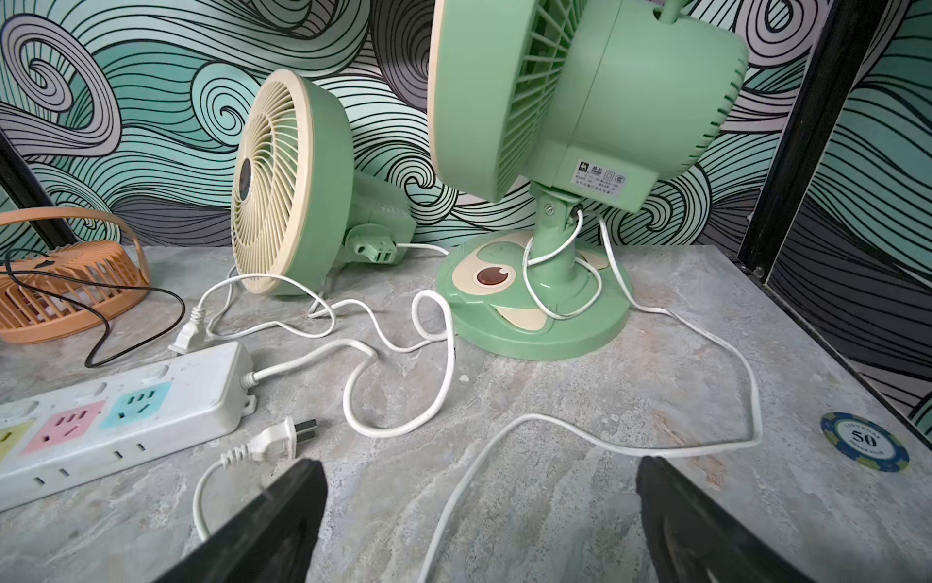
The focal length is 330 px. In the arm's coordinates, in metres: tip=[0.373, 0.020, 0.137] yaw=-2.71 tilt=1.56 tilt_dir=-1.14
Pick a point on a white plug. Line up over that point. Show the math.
White plug: at (282, 436)
Going straight down, the gripper lands: below the image
Error right in the image ~ -0.153 m
Error up in the image ~ 0.108 m
Image right, in the arm's axes = (cos(yaw), sin(yaw)) = (cos(-2.71), sin(-2.71)) = (-0.908, -0.418)
Image up, in the arm's axes = (-sin(yaw), cos(yaw)) = (0.418, -0.908)
Move = error right * image right + error up * image up = -0.153 * (-0.908, -0.418) + 0.108 * (0.418, -0.908) = (0.184, -0.034) m
New position = tip + move = (0.373, 0.020) + (0.184, -0.034) = (0.557, -0.014) m
Distance to move = sqrt(0.184**2 + (-0.034)**2) = 0.187 m
Already lined up (within 0.02 m)? 0.187 >= 0.02, so no
